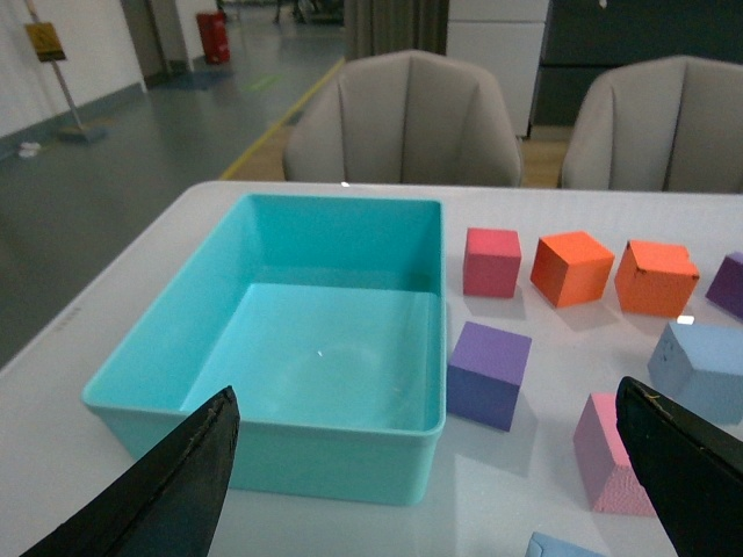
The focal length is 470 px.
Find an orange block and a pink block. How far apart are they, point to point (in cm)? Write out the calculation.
Orange block: at (656, 279), depth ≈ 48.1 cm
Pink block: at (491, 250), depth ≈ 51.4 cm
Offset across the image ≈ 16.8 cm
Depth offset = 51.4 - 48.1 = 3.3 cm
Straight-line distance = √(offset across the image² + depth offset²) = √(16.8² + 3.3²) = 17.1 cm
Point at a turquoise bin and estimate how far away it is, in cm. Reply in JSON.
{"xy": [305, 306], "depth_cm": 53.3}
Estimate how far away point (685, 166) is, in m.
0.92
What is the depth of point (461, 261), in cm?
60.9
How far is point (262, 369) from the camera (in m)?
0.46
